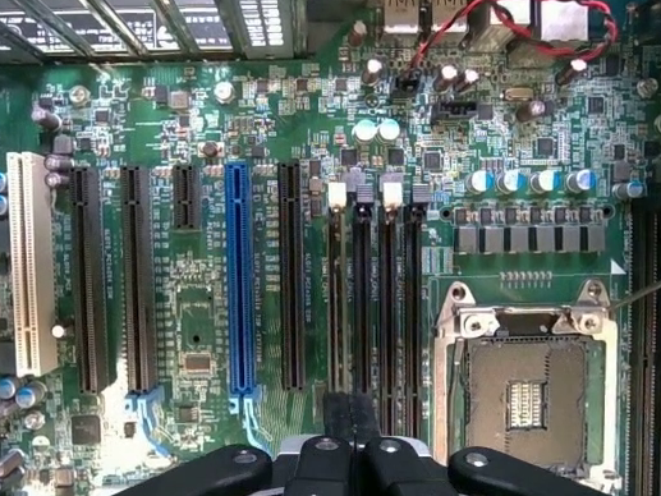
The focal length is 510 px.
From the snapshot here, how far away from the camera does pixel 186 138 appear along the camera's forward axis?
0.204m

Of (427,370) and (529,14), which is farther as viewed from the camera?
(427,370)

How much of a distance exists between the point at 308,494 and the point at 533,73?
0.189 m

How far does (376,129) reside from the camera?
0.656ft

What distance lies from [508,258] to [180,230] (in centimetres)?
13.5

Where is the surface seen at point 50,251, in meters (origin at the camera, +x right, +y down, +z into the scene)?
(-0.114, 0.001, 0.198)

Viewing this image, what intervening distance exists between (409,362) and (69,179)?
154 mm

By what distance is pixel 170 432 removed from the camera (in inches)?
8.07

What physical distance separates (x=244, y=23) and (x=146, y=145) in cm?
6.5

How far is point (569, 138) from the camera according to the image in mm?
211

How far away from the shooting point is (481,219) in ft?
0.687

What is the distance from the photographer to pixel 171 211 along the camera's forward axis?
8.03 inches

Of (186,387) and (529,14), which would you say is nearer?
(529,14)

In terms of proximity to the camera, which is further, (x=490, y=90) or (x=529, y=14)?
(x=490, y=90)

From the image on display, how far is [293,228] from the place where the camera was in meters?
0.202

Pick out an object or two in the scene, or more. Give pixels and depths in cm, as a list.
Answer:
- motherboard (193, 147): 20.4 cm
- empty processor socket (526, 390): 21.0 cm

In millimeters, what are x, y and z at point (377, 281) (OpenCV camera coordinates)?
(19, 14, 206)

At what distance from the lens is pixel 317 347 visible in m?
0.207
